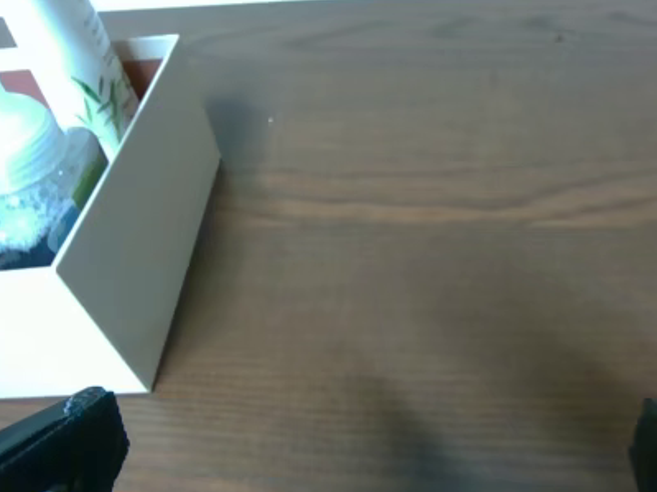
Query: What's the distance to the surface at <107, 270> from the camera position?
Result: The surface at <107, 270> sits about 232 millimetres away.
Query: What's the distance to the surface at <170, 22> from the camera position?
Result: The surface at <170, 22> sits about 580 millimetres away.
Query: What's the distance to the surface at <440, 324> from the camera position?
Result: The surface at <440, 324> sits about 268 millimetres away.
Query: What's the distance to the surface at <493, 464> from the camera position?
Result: The surface at <493, 464> sits about 217 millimetres away.
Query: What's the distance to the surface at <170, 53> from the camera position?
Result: The surface at <170, 53> sits about 311 millimetres away.
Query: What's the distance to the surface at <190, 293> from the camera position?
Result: The surface at <190, 293> sits about 307 millimetres away.
